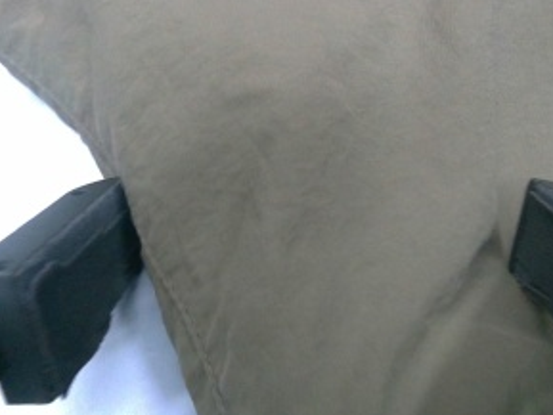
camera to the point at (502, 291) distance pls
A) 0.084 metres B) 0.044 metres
A) 0.084 metres
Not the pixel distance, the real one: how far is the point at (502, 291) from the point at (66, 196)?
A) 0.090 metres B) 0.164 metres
A) 0.090 metres
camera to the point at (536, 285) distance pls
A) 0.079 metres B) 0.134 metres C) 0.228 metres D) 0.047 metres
A) 0.079 metres
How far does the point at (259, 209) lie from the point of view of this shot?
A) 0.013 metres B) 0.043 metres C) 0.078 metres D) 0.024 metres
C) 0.078 metres
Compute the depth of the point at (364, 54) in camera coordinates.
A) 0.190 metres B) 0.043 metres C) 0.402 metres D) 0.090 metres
D) 0.090 metres
